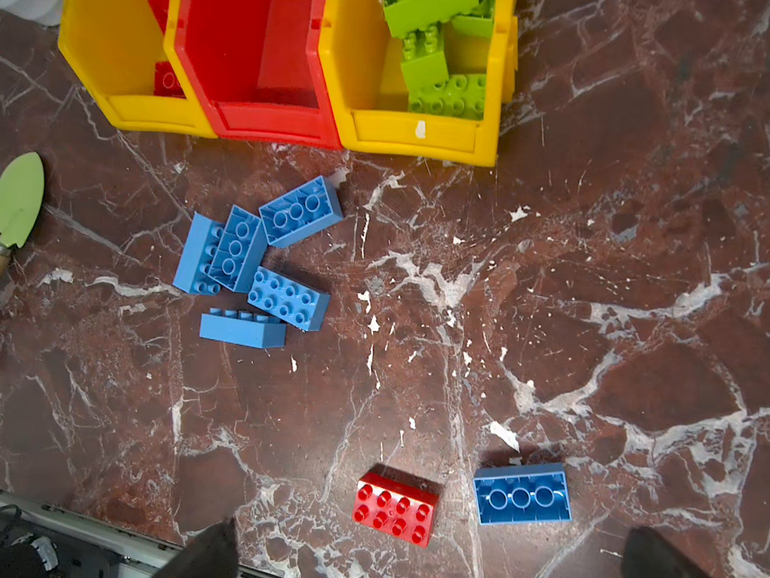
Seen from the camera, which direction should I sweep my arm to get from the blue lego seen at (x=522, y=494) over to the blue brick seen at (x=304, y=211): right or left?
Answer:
left
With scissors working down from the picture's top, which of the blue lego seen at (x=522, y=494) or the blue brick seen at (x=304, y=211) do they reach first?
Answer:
the blue brick
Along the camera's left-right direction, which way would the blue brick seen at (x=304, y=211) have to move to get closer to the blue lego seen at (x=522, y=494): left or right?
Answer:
right
